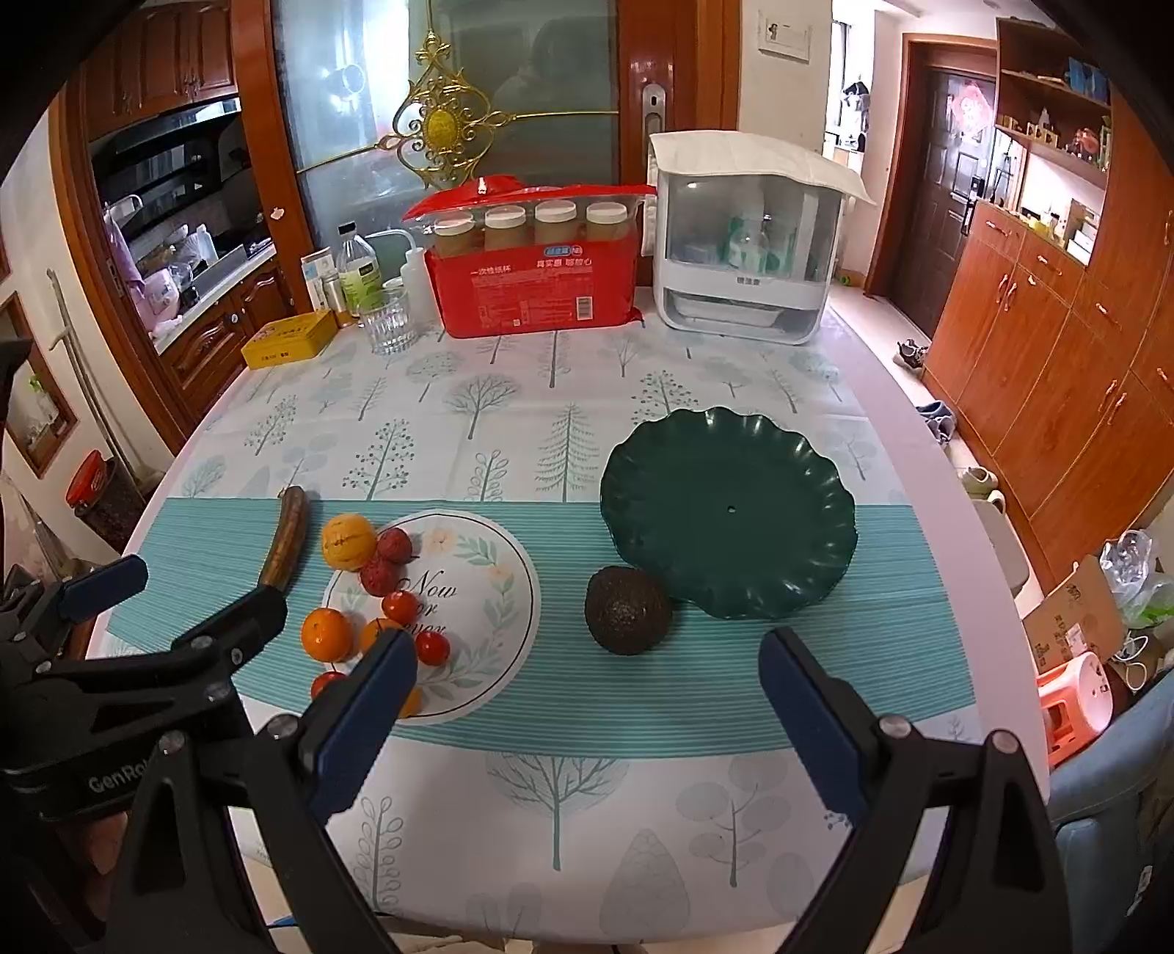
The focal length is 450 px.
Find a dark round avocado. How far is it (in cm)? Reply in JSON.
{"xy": [625, 607], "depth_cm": 29.5}
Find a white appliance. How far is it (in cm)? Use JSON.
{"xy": [748, 210], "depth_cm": 47.4}
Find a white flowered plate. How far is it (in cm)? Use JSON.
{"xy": [475, 581], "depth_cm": 36.8}
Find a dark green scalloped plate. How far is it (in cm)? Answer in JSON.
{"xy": [719, 501], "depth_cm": 40.3}
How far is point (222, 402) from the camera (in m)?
0.587
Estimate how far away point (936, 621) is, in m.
0.315
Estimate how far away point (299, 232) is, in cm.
61.3
